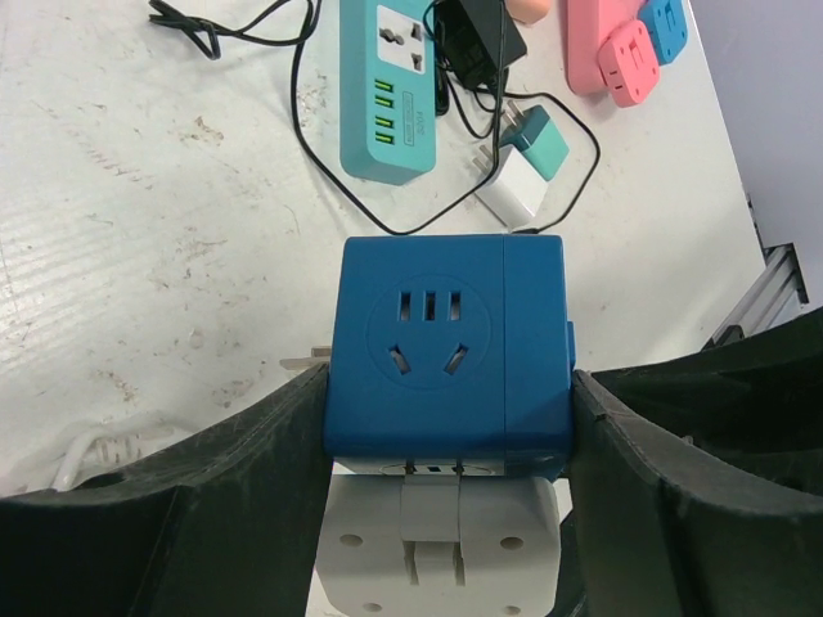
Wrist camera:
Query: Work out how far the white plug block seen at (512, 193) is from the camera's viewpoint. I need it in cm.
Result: Approximately 39.1 centimeters.
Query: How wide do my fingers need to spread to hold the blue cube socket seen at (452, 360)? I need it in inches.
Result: I'd put it at 2.3 inches.
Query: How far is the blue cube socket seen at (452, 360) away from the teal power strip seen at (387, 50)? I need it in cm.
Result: Estimated: 25.7 centimeters.
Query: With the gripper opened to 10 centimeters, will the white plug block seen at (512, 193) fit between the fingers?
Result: yes
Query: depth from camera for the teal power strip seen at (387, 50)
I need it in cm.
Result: Somewhere near 32.4 centimeters.
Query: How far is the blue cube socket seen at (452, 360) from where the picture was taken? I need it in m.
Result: I'd say 0.133 meters.
